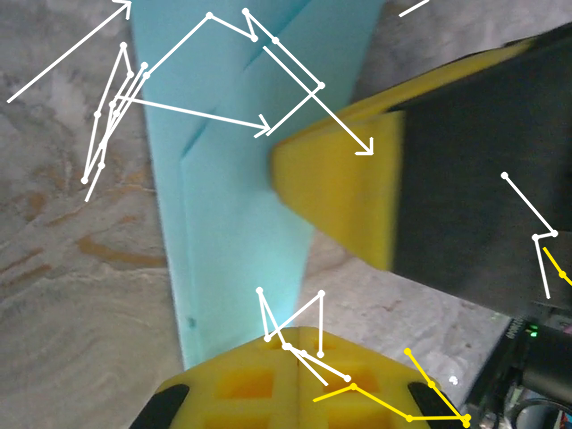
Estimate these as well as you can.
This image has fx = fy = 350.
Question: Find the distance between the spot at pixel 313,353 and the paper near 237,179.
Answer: 1.9 inches

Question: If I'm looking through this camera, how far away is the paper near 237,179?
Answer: 3.7 inches

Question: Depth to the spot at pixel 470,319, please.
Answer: 9.7 inches

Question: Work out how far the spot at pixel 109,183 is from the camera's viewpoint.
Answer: 2.8 inches

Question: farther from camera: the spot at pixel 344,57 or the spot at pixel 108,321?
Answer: the spot at pixel 344,57

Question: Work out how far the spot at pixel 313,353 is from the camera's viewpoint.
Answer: 2.9 inches

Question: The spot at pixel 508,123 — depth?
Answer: 2.4 inches

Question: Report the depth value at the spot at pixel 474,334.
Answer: 10.2 inches

